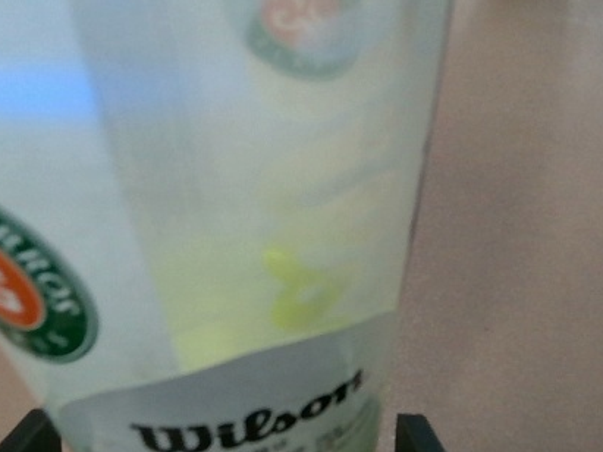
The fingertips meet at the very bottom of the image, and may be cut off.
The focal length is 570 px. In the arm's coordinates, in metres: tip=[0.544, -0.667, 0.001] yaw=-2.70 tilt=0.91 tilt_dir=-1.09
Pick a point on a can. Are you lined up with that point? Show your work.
Can: at (234, 170)
Going straight down, the gripper lands at: (230, 450)
Offset right in the image ≈ 0.013 m
Offset up in the image ≈ -0.019 m, ignoring height (the point only appears above the landing spot because of the viewpoint)
Image right, in the arm's axes = (cos(yaw), sin(yaw)) = (cos(-2.70), sin(-2.70)) = (-0.904, -0.427)
Image up, in the arm's axes = (-sin(yaw), cos(yaw)) = (0.427, -0.904)
Move = offset right · image right + offset up · image up = 0.013 · (-0.904, -0.427) + (-0.019) · (0.427, -0.904) = (-0.020, 0.012) m
Goal = tip + move = (0.544, -0.667) + (-0.020, 0.012) = (0.524, -0.655) m
Distance to move = √((-0.020)² + 0.012²) = 0.023 m
Lined up (within 0.02 m)? 0.023 ≥ 0.02, so no
